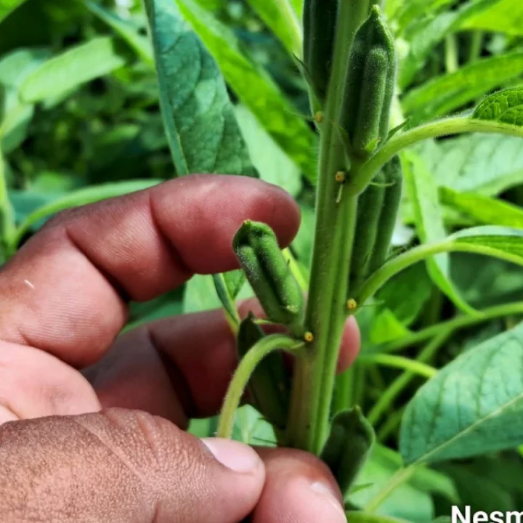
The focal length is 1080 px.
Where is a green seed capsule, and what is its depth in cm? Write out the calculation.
Position in the image: (369, 86)
Edge pixels: (362, 156), (376, 7)
Span in the image = sqrt((376 - 362)^2 + (156 - 7)^2) = 150 px
Actual span: about 2.9 cm
Depth = focal length * actual span / span in the image = 1080 * 2.9 / 150 = 20.9 cm
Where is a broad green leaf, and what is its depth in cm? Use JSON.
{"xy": [494, 75], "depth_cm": 29.0}
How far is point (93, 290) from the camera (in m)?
0.290
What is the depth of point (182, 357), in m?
0.319
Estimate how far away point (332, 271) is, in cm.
23.1
